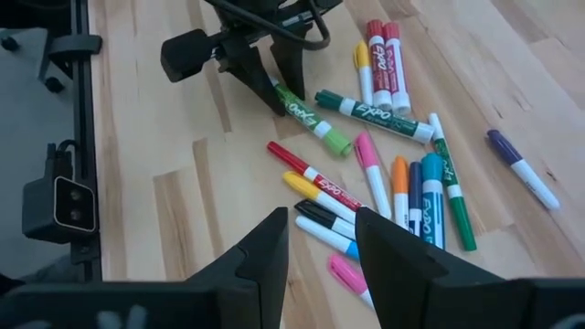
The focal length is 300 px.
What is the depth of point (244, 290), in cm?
4.8
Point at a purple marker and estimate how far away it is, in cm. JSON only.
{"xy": [510, 155], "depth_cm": 28.0}
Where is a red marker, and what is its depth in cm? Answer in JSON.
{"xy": [380, 68], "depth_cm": 31.5}
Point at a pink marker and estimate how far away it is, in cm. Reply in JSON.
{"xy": [350, 278], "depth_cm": 24.2}
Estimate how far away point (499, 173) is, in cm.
28.4
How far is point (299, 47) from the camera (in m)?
0.293
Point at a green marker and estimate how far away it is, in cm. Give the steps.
Position in the image: (450, 176)
Endpoints: (430, 114), (471, 250)
Size in pixels = √((471 − 430)² + (250 − 114)²) = 142 px
Real size ≈ 13.5 cm
Distance from the camera = focal length × real size / size in pixels = 300 × 13.5 / 142 = 28.5 cm
